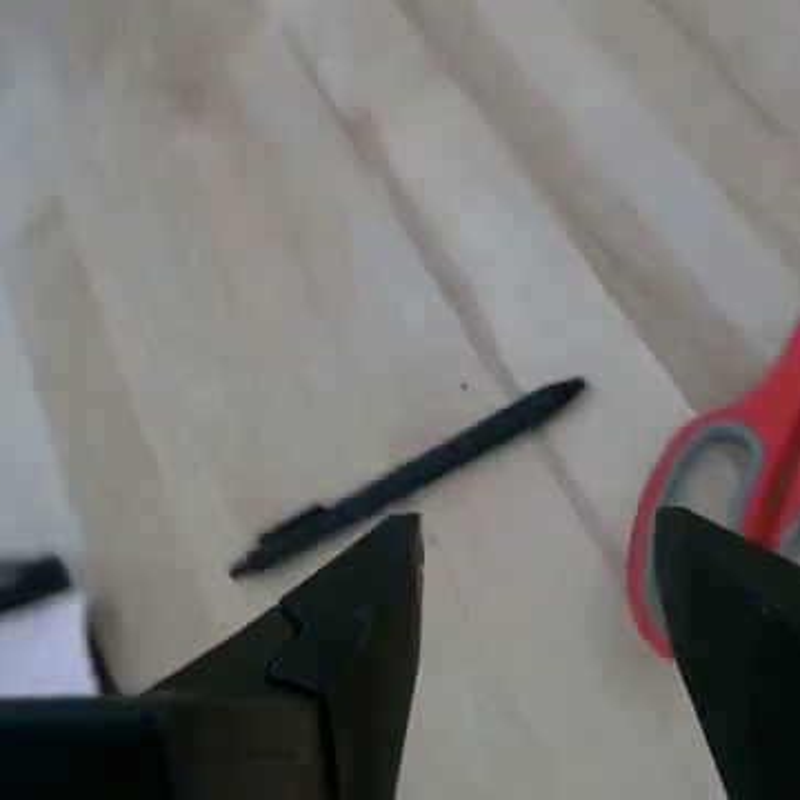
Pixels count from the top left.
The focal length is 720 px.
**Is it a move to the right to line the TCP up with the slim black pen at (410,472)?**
No.

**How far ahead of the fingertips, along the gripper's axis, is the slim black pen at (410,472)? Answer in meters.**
0.125

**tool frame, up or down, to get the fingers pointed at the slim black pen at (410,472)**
down

